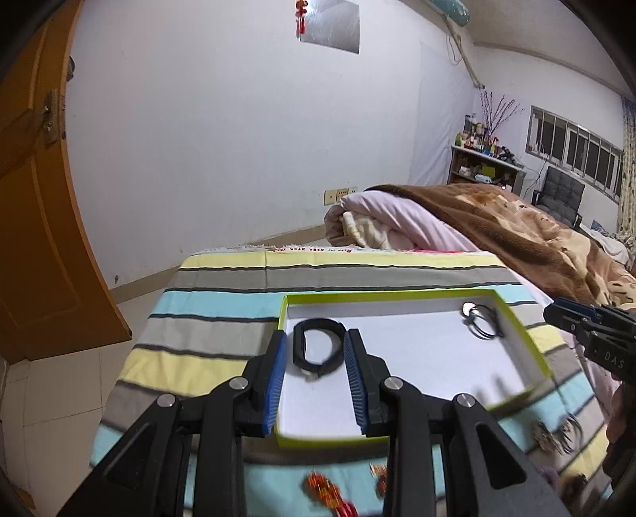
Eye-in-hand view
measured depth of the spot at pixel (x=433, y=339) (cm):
24.1
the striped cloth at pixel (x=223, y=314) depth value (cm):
26.6
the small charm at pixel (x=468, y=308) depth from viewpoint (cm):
26.9
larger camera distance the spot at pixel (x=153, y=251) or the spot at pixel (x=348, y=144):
spot at pixel (x=348, y=144)
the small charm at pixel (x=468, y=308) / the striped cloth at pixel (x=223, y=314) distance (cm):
30.5
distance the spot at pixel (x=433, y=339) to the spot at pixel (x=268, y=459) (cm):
20.5
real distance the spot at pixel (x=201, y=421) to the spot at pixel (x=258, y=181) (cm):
120.5
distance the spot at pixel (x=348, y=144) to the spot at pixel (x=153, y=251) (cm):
121.1
